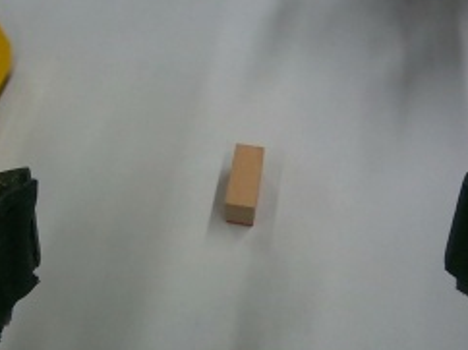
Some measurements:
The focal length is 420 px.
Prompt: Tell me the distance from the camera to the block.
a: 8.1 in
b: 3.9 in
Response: a

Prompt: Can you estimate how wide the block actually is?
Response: 0.7 in

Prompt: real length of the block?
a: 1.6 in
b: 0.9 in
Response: a

